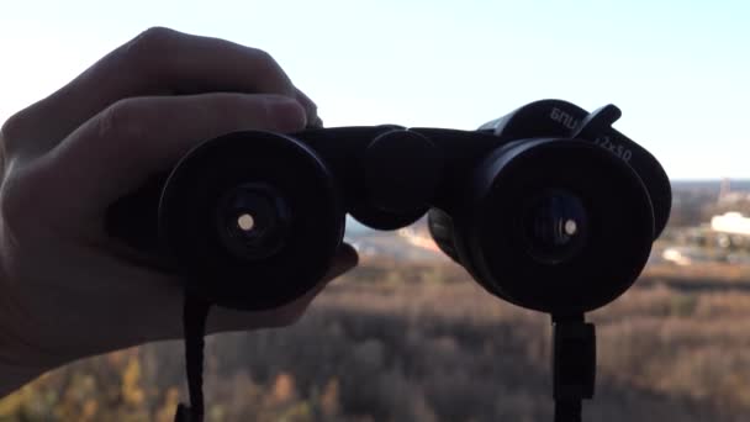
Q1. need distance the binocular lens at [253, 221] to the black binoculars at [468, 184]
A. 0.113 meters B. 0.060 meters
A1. B. 0.060 meters

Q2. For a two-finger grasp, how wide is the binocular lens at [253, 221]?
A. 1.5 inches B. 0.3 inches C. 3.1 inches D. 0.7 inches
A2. D. 0.7 inches

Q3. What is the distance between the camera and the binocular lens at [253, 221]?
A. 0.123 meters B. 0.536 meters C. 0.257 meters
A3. C. 0.257 meters

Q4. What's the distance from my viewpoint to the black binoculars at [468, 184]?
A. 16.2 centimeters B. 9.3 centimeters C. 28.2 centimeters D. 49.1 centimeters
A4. C. 28.2 centimeters

